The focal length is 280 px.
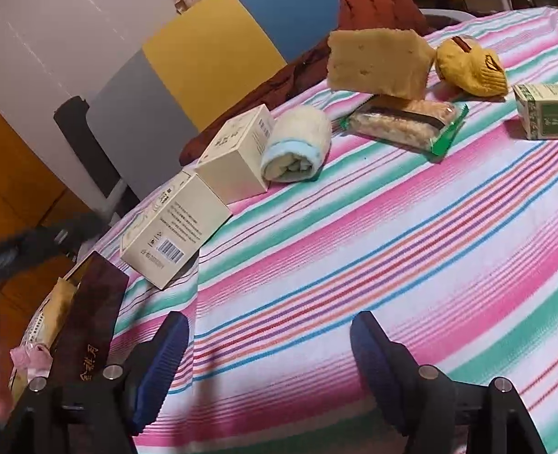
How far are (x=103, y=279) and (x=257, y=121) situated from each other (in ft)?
0.77

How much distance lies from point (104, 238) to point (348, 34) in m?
0.55

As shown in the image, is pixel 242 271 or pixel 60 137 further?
pixel 60 137

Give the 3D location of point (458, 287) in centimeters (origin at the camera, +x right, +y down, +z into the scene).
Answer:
(8.2, 2.6, 10.7)

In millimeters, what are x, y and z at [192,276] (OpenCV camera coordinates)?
(-74, 42, 231)

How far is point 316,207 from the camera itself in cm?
19.9

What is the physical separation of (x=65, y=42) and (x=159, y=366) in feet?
4.86

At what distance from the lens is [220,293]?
0.620 feet

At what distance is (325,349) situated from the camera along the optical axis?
122 mm

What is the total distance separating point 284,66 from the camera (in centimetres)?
80.9

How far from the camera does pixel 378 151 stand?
0.21m

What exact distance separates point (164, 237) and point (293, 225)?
10.8 cm

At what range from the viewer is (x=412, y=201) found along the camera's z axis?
15.7cm

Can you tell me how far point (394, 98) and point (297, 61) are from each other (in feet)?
2.22

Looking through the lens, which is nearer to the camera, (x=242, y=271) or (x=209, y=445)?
(x=209, y=445)

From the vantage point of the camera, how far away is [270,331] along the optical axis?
0.480 ft

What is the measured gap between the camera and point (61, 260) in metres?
1.01

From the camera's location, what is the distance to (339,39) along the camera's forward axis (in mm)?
200

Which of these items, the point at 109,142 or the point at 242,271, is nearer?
the point at 242,271

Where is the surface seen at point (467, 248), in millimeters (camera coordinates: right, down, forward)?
(94, 10, 117)

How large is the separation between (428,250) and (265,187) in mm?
155

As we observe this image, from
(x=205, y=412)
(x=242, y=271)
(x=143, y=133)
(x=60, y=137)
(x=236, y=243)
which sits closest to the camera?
(x=205, y=412)

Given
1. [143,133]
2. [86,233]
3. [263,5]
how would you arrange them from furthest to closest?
[143,133] > [263,5] > [86,233]
